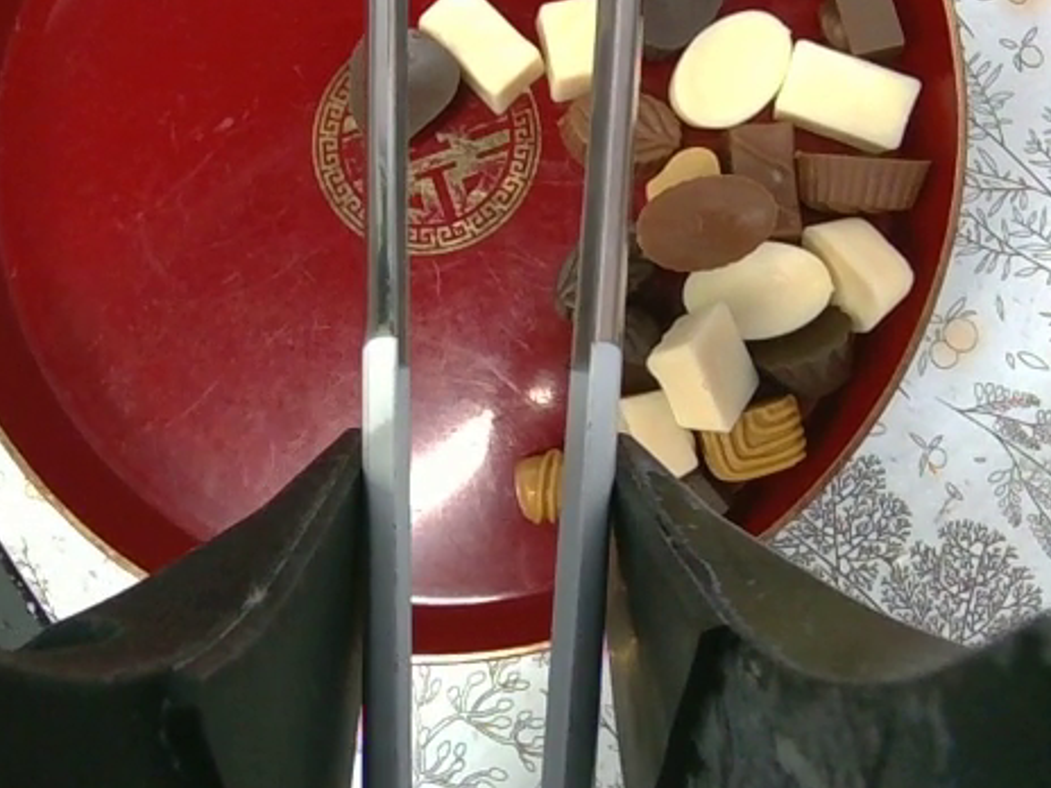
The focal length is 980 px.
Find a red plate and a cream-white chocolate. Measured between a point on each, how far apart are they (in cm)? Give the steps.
Red plate: pixel (141, 170), depth ≈ 30.8 cm
Cream-white chocolate: pixel (501, 64), depth ≈ 28.3 cm
Gap across the image ≈ 11.6 cm
Depth gap = 30.8 - 28.3 = 2.5 cm
Total distance = √(gap across the image² + depth gap²) = √(11.6² + 2.5²) = 11.9 cm
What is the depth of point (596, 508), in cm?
12.5
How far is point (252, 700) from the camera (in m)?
0.070
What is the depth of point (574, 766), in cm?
12.2
